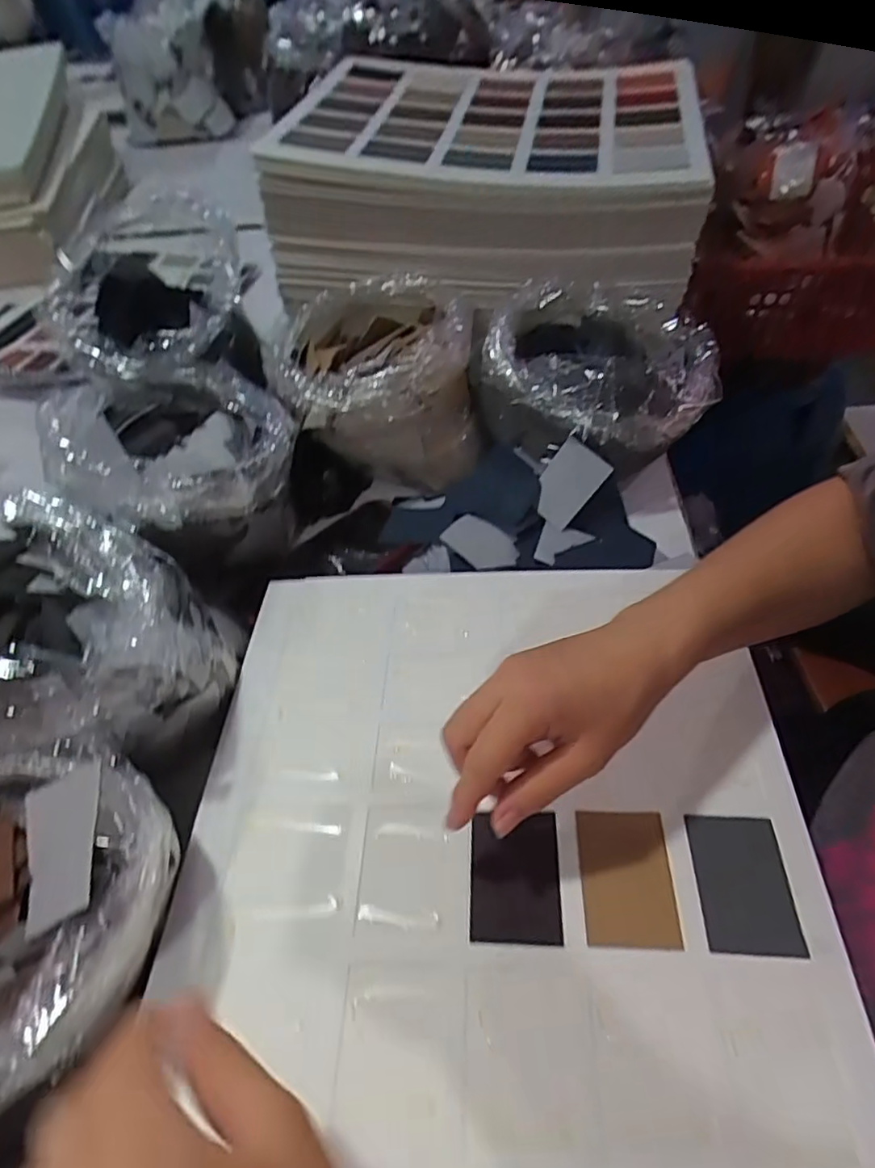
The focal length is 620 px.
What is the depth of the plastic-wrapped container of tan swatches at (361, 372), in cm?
62.7
